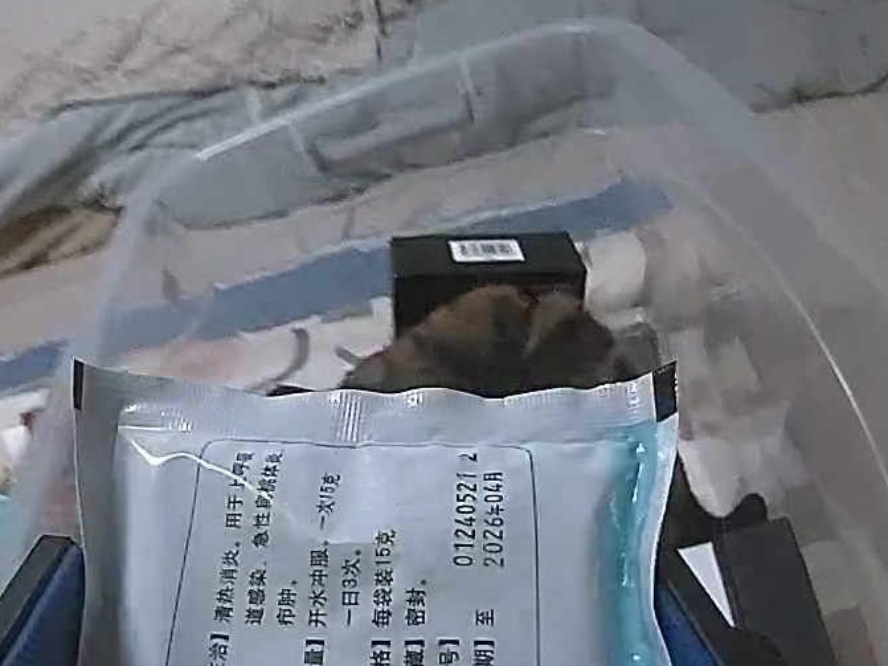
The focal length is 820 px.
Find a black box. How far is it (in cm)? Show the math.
Pixel: (434, 268)
Edges: (393, 286), (585, 275)
Apparent size = sqrt((585 - 393)**2 + (286 - 275)**2) = 192 px
Physical size ~ 9.7 cm
Depth = focal length * physical size / apparent size = 820 * 9.7 / 192 = 41.4 cm
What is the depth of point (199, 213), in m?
0.41
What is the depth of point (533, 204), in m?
0.65
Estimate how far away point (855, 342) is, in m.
0.19
